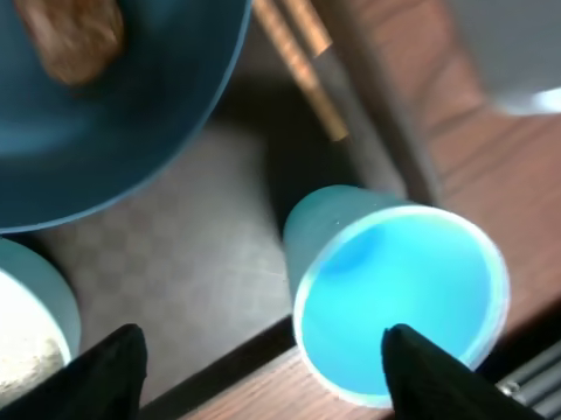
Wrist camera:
1. If the small blue-inside cup seen at column 397, row 296 slid straight away from the gripper, which way would it move across this image, left or right?
[A] left
[B] right
B
2. To push the chopsticks seen at column 298, row 58 closer to the small blue-inside cup seen at column 397, row 296, which way in the camera image should the gripper shove it, right or left?
[A] right
[B] left
A
